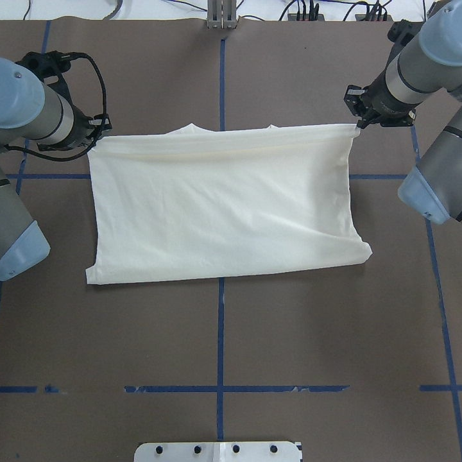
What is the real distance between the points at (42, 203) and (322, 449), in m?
0.671
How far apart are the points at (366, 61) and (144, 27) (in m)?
0.510
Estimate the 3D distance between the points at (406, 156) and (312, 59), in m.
0.304
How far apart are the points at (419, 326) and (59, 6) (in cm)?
117.4
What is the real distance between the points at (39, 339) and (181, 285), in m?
0.264
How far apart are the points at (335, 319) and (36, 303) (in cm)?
53.4
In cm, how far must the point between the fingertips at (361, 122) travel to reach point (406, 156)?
15.0
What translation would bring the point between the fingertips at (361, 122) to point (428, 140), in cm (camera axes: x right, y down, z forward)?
16.8, 1.4, 9.6
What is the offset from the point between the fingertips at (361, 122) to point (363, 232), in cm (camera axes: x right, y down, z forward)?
0.8, 20.5, 1.5
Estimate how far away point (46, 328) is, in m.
0.790
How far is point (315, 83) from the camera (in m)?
0.979
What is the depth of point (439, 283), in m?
0.824
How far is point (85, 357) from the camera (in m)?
0.771
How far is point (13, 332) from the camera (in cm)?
78.9
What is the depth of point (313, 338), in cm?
78.8
